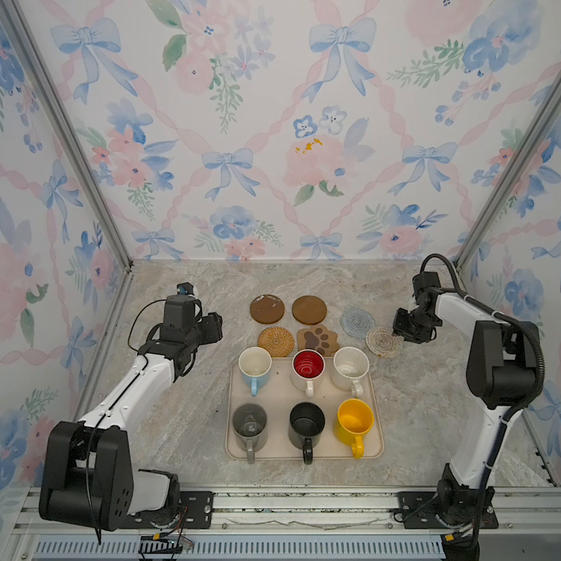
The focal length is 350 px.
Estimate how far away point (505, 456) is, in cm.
83.1
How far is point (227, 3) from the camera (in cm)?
72.4
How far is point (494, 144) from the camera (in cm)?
94.0
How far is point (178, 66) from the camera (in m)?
0.81
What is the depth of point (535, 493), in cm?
79.3
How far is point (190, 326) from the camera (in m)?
0.70
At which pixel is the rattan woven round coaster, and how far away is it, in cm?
(278, 341), 102.2 cm
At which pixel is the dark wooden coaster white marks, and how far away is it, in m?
(266, 309), 1.101 m
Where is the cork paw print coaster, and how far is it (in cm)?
(320, 338), 103.3 cm
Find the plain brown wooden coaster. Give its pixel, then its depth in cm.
(308, 309), 110.5 cm
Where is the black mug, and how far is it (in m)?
(305, 423), 0.863 m
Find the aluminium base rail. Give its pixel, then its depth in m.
(247, 523), 0.743 m
